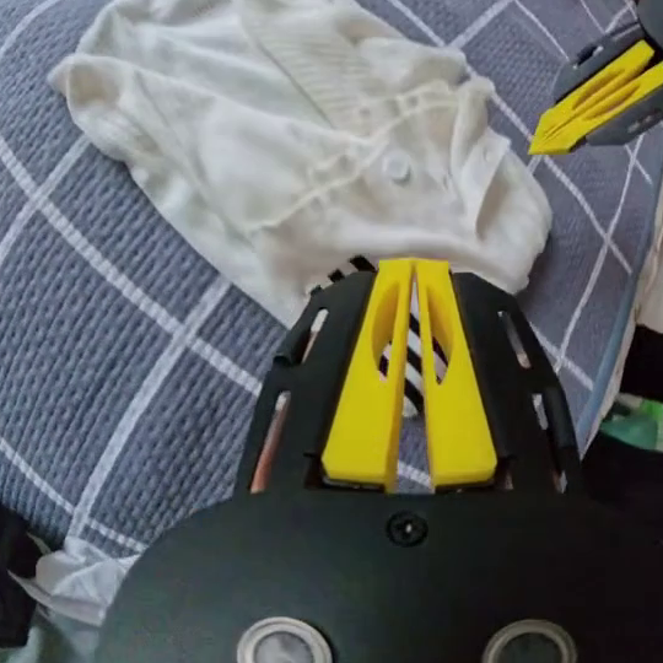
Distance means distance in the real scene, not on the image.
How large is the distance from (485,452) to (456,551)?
0.024 metres

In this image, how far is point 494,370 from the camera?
7.8 centimetres

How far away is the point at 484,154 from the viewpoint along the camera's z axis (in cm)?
24.9

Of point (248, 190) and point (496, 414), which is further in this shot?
point (248, 190)

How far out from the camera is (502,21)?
0.806 ft

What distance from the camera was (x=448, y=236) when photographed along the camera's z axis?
0.786 feet

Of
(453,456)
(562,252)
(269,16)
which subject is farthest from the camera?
(562,252)

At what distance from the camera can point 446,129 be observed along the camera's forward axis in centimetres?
22.9

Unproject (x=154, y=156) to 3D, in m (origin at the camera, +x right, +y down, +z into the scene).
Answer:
(-0.120, -0.103, 0.192)

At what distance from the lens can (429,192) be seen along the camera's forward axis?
238 mm

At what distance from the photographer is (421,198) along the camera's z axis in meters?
0.236

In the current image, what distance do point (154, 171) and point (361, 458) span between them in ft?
0.707

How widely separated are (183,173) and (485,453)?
0.222 meters

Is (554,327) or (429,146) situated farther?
(554,327)

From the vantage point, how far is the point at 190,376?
0.230m

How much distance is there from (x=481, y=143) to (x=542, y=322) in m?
0.185

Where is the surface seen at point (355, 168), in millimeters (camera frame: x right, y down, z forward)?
(13, -111, 219)

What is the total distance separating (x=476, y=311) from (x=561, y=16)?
516 mm

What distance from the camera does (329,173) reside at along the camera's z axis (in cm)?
21.4

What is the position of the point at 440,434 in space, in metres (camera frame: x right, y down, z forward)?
(0.022, 0.023, 0.070)

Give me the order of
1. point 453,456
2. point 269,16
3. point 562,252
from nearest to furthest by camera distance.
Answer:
point 453,456
point 269,16
point 562,252

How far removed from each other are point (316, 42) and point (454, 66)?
0.414ft

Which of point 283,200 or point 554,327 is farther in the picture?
point 554,327
